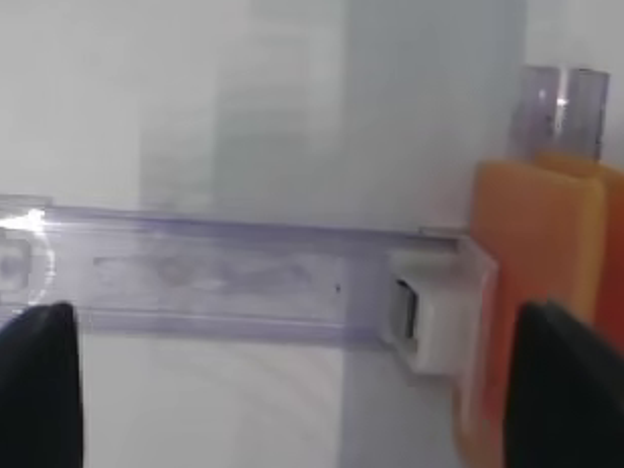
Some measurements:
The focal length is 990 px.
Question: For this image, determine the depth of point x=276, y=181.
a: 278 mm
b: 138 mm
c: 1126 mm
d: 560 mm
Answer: a

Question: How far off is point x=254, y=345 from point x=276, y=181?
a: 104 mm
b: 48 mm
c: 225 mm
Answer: b

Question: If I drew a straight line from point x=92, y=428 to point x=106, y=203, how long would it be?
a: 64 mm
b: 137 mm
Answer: a

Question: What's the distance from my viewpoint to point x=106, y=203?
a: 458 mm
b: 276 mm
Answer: b

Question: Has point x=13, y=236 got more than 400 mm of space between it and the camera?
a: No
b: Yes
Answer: a

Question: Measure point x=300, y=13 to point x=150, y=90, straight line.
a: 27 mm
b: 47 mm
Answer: b

